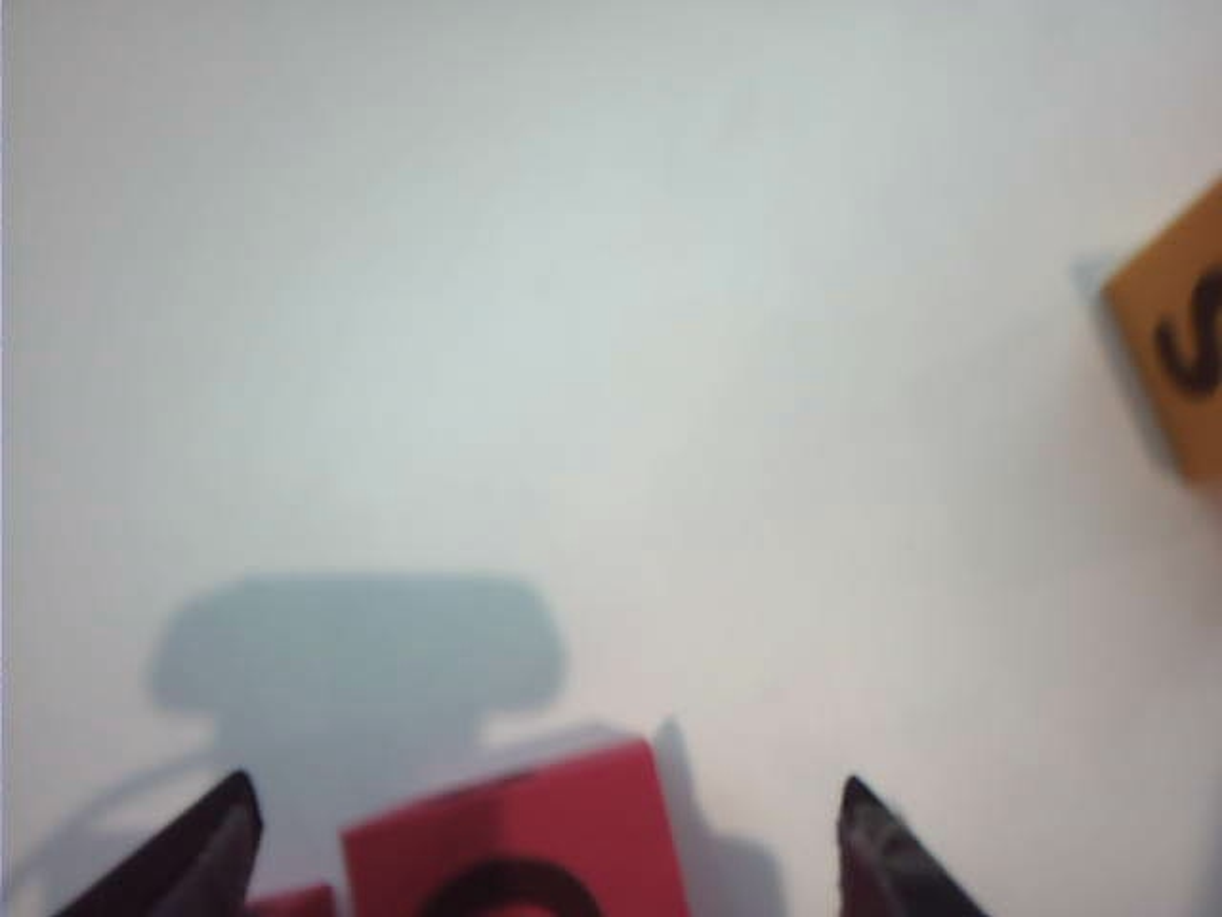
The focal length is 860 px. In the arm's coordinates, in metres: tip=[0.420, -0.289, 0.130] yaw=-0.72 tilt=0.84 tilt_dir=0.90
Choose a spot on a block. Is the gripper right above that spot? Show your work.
Block: pixel (1165, 295)
Going straight down, the gripper lands at: (577, 797)
Offset right in the picture ≈ 0.119 m
Offset up in the picture ≈ 0.101 m
Picture right, in the arm's axes = (cos(yaw), sin(yaw)) = (cos(-0.72), sin(-0.72)) = (0.752, -0.659)
Picture up, in the arm's axes = (-sin(yaw), cos(yaw)) = (0.659, 0.752)
Move = offset right × picture right + offset up × picture up = 0.119 × (0.752, -0.659) + 0.101 × (0.659, 0.752) = (0.156, -0.002) m
Target = tip + move = (0.420, -0.289) + (0.156, -0.002) = (0.576, -0.291) m
Distance to move = √(0.156² + (-0.002)²) = 0.156 m
Lined up (within 0.02 m)? 0.156 ≥ 0.02, so no
